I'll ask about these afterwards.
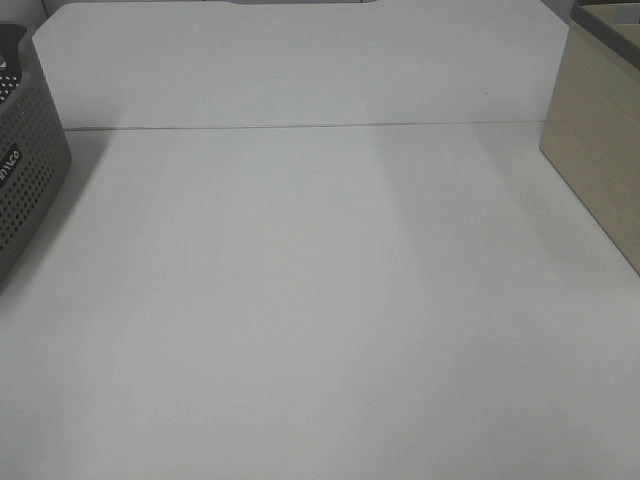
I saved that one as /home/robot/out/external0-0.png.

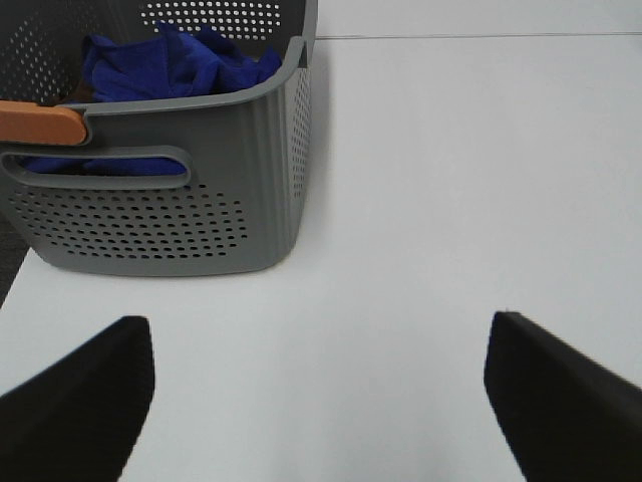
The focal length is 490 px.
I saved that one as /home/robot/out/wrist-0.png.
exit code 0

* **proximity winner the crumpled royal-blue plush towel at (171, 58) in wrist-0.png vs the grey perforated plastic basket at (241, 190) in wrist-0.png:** the grey perforated plastic basket
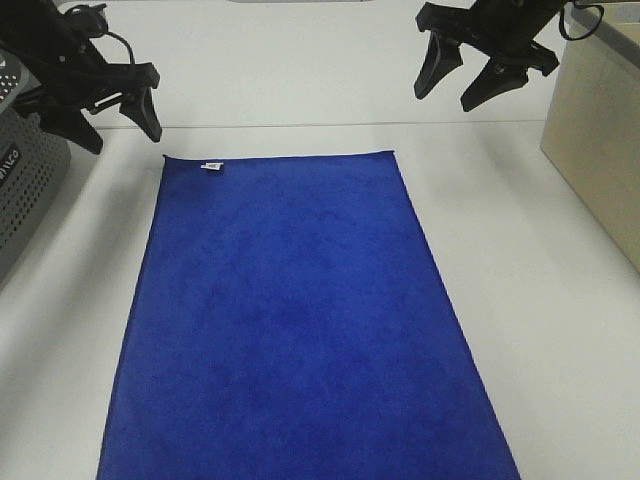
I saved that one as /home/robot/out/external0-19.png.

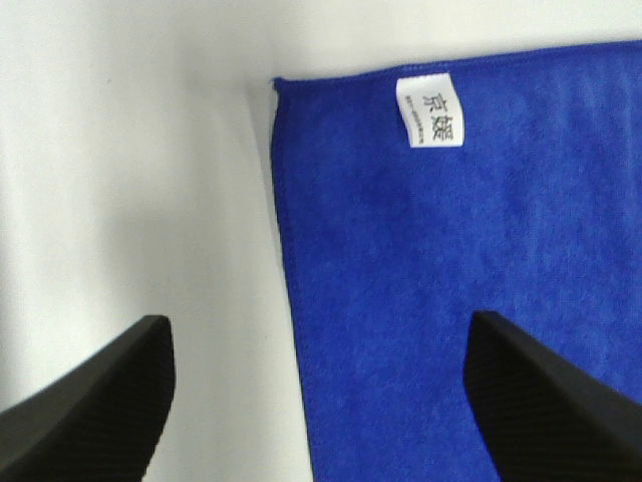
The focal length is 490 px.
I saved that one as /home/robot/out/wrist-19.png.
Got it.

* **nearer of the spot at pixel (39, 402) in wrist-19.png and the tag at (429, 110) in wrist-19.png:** the spot at pixel (39, 402) in wrist-19.png
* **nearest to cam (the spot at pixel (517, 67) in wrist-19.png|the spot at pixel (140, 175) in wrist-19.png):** the spot at pixel (140, 175) in wrist-19.png
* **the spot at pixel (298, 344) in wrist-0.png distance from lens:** 385 millimeters
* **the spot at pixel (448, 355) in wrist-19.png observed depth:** 243 millimeters
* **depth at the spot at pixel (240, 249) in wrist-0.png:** 398 millimeters
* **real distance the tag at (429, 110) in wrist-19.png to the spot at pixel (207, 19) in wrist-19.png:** 100 millimeters
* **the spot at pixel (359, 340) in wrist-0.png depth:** 387 millimeters
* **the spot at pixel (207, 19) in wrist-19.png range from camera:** 202 millimeters
